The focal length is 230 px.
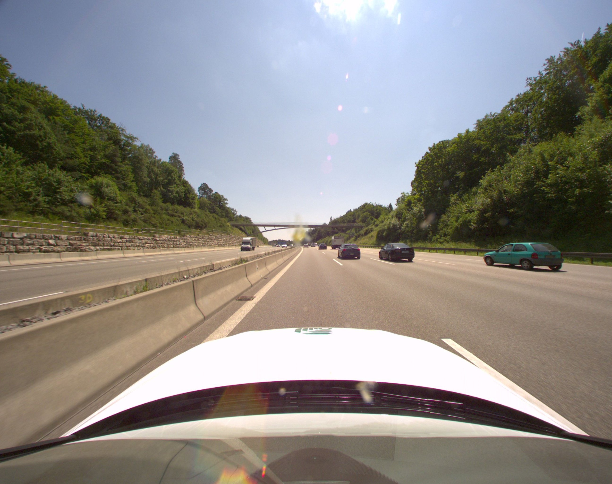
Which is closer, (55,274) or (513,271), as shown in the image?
(513,271)

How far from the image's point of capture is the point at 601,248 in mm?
16785

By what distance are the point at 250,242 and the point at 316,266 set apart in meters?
40.6

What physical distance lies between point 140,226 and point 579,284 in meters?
51.7

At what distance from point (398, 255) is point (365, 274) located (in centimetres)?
675

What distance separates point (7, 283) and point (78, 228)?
2724 centimetres

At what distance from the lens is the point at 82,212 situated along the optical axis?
104 feet

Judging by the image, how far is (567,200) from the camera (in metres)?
21.0

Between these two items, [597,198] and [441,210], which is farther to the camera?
[441,210]

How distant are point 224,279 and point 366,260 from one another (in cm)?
1498

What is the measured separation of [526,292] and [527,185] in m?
24.6

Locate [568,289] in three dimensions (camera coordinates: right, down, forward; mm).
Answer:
(7790, 1452, 6910)

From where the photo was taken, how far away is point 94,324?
2516 mm

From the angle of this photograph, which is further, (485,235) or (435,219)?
(435,219)

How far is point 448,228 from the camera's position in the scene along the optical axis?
40.5 meters

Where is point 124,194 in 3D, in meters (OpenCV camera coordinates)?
(-35.87, -8.68, 44.09)

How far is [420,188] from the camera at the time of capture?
211 ft

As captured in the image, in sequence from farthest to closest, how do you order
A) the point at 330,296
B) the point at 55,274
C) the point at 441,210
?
the point at 441,210 → the point at 55,274 → the point at 330,296

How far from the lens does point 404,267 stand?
43.6 feet

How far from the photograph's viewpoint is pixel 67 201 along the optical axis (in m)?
31.5

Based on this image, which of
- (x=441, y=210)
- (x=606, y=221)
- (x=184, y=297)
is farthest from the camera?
(x=441, y=210)

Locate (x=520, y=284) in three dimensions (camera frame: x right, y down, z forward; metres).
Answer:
(7.01, 1.46, 7.64)

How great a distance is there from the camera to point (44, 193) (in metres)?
29.4
